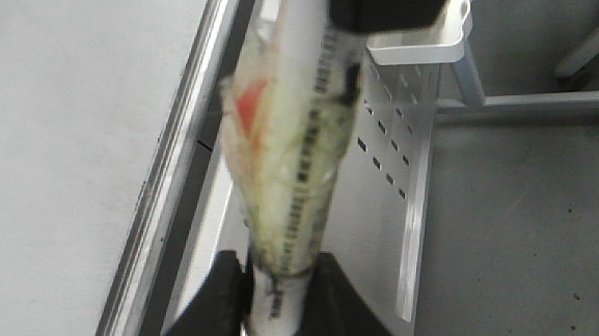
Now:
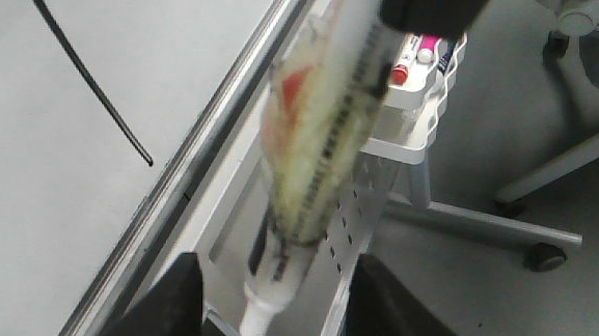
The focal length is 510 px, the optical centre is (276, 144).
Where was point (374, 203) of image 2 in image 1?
[422, 116]
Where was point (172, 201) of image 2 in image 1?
[179, 177]
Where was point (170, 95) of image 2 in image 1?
[137, 59]
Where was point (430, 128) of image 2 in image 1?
[463, 15]
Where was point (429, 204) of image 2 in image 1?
[484, 101]
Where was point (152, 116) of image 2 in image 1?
[121, 89]
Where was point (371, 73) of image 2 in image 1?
moved
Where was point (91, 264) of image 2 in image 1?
[102, 273]
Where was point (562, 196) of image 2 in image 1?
out of view
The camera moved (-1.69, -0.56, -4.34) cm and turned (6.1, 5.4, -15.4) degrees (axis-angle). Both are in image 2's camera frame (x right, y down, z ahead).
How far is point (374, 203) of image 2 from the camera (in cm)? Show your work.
Match in image 1: (422, 116)
Lens distortion: small
Without the rotation = (422, 116) rotated by (-6.1, -5.4, 15.4) degrees = (367, 202)
Parallax in x = 367 - 374 = -7 px, too small to triangulate
Depth ≈ 68.6 cm
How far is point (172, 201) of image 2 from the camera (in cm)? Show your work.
Match in image 1: (179, 177)
Lens distortion: small
Without the rotation = (179, 177) rotated by (-6.1, -5.4, 15.4) degrees = (115, 198)
Parallax in x = 115 - 172 = -57 px
Pixels from centre = 115 - 276 = -161 px
Depth = (focal length * move right - pixels from centre * move ahead) / parallax = (510 * (-1.69) - (-161) * (-4.34)) / (-57) = (-861.9 - 698.74) / (-57) = -1560.64 / (-57) = 27.4 cm
